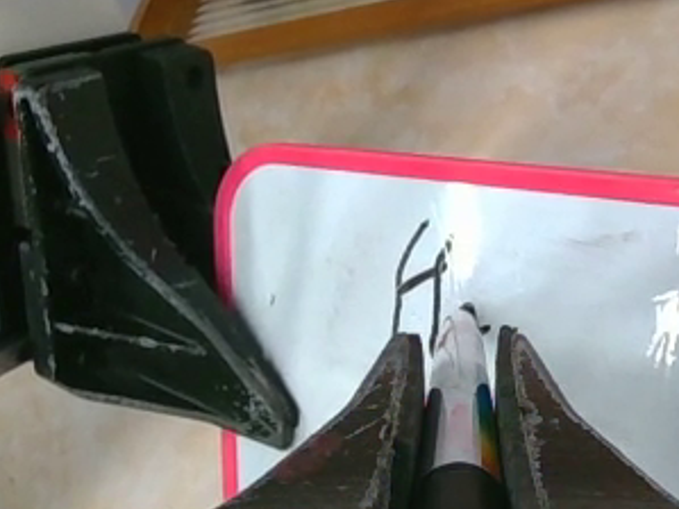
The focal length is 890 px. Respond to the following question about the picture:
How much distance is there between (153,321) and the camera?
27.9 centimetres

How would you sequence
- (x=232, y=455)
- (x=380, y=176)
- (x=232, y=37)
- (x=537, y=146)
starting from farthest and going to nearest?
(x=232, y=37), (x=537, y=146), (x=232, y=455), (x=380, y=176)

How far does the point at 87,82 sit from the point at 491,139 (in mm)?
250

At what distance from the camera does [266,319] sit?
273 mm

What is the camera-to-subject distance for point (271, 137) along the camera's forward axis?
1.837ft

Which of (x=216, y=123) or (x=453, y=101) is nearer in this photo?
(x=216, y=123)

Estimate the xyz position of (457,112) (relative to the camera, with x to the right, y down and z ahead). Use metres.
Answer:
(0.065, -0.078, 0.483)

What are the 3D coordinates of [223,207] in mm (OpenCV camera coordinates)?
(-34, -14, 277)

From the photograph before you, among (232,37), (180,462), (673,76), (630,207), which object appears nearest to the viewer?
(630,207)

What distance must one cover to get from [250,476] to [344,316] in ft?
0.219

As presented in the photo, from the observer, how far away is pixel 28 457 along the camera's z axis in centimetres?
54.1

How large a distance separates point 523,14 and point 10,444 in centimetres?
38.6

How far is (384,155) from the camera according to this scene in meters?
0.227

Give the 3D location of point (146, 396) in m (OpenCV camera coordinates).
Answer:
(-0.058, 0.044, 0.290)

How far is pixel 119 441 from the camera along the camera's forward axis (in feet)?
1.663

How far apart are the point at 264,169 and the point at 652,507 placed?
195 millimetres

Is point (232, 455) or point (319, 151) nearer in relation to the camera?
point (319, 151)

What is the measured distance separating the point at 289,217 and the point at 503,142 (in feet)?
0.738

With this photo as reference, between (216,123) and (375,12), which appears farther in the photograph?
(375,12)

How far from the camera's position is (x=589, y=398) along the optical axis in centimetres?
20.2

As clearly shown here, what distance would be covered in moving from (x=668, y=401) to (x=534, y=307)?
38mm

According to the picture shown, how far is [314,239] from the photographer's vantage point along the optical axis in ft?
0.833

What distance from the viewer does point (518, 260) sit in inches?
8.23
